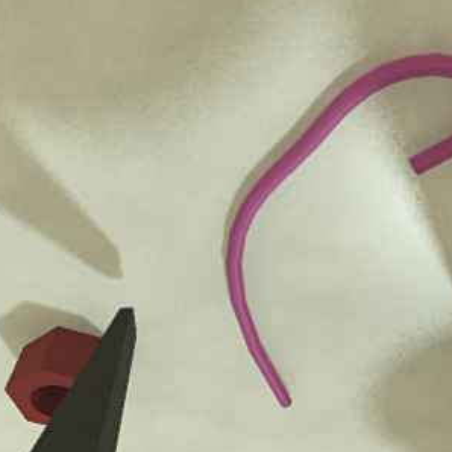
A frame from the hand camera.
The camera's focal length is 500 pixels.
Prompt: Is the nut on the left or right of the gripper as seen in the photo?
Response: In this image, the nut sits on the gripper's left.

Prompt: Estimate depth: the nut. Answer in mm.
Response: The camera sees the nut at a depth of 121mm.

